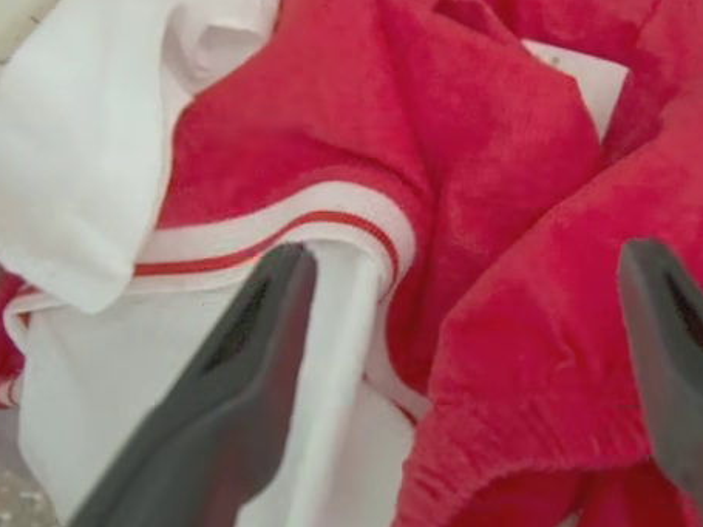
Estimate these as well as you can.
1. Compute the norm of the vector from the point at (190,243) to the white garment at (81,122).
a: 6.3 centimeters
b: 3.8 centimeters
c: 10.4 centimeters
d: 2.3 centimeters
b
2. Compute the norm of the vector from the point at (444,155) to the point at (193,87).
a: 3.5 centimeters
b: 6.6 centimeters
b
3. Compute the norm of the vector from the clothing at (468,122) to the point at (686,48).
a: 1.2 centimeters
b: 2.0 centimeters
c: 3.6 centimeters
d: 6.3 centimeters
d
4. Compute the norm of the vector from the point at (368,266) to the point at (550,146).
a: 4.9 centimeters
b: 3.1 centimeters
a
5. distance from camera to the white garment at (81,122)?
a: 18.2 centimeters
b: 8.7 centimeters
a
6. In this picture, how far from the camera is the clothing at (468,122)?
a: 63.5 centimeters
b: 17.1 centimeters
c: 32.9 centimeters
b
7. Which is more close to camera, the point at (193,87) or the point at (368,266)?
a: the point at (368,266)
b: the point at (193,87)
a
